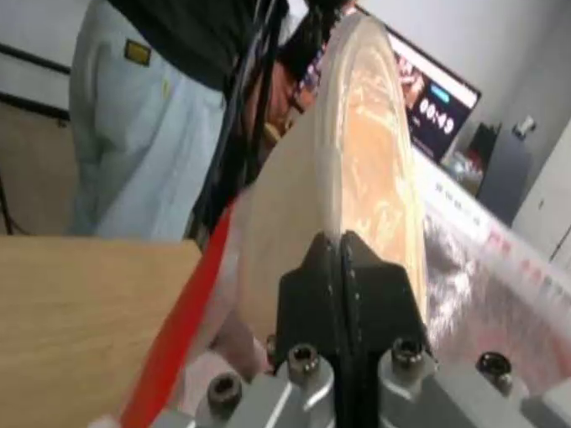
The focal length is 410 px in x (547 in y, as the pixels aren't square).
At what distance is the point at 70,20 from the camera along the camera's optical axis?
7.619 ft

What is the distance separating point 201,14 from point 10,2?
1886 millimetres

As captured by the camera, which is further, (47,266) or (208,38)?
(208,38)

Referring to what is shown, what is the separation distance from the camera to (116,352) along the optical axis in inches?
18.79

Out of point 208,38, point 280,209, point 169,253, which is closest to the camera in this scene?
point 280,209

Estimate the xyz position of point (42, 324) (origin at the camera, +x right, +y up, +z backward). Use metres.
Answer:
(-0.265, -0.090, -0.454)

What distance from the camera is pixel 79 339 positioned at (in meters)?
0.47

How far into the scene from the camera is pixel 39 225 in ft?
5.92

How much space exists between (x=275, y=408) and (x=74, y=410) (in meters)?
0.40

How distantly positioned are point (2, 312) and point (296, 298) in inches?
17.42

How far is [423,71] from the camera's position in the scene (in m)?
1.24

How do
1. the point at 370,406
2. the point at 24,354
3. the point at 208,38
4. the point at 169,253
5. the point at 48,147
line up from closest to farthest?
the point at 370,406 → the point at 24,354 → the point at 169,253 → the point at 208,38 → the point at 48,147

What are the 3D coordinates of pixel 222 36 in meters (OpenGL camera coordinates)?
(-0.134, 0.283, -0.887)

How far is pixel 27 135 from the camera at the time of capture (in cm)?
222.6

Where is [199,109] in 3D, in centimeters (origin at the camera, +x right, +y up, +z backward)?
(-18.6, 17.0, -90.4)

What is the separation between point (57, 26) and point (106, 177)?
1752 millimetres

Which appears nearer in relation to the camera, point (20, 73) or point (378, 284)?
point (378, 284)

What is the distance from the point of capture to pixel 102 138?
91.0 centimetres

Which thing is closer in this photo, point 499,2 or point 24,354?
point 24,354

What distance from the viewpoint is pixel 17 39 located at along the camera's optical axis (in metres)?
2.24

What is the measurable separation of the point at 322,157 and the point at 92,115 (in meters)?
0.88

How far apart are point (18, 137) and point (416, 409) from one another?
8.331 feet

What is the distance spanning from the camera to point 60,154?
2.26 m
